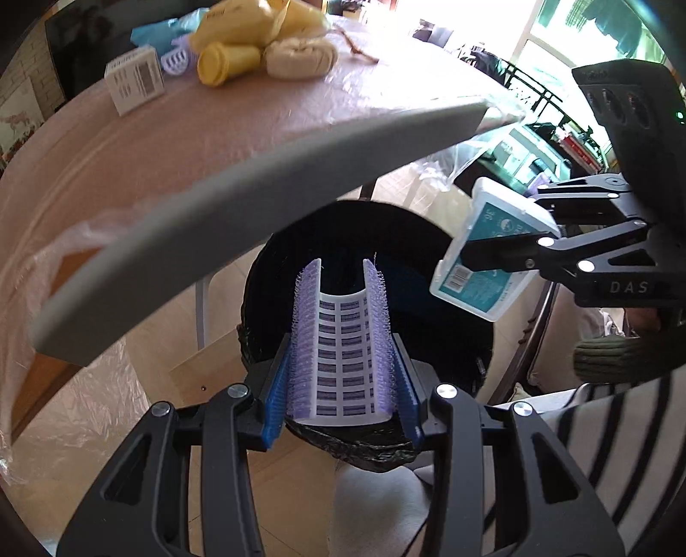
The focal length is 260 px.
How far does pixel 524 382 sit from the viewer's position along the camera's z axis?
644 millimetres

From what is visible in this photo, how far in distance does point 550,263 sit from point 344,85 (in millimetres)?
170

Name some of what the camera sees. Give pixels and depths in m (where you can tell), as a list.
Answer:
- white barcoded box (135, 79)
- curved purple hair roller (341, 342): 0.093 m
- blue bag (165, 30)
- worktop (214, 142): 0.107 m
- black-lined trash bin (454, 342)

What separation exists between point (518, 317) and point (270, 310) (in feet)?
3.635

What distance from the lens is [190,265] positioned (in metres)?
0.085

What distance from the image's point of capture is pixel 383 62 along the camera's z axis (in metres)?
0.190

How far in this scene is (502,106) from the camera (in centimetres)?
20.0

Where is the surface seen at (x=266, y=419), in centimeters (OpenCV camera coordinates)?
(-2.1, 3.9, 6.5)

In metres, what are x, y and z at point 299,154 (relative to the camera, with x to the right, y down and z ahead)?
(-0.014, -0.044, 0.083)

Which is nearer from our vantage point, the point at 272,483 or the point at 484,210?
the point at 484,210

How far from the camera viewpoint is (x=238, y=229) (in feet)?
0.296

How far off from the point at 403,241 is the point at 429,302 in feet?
0.244

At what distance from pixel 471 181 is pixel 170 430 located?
30.17 inches

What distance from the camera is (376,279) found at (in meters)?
0.115

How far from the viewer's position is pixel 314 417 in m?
0.074

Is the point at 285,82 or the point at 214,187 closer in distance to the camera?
the point at 214,187

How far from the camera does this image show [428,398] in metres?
0.073

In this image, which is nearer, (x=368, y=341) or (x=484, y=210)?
(x=368, y=341)
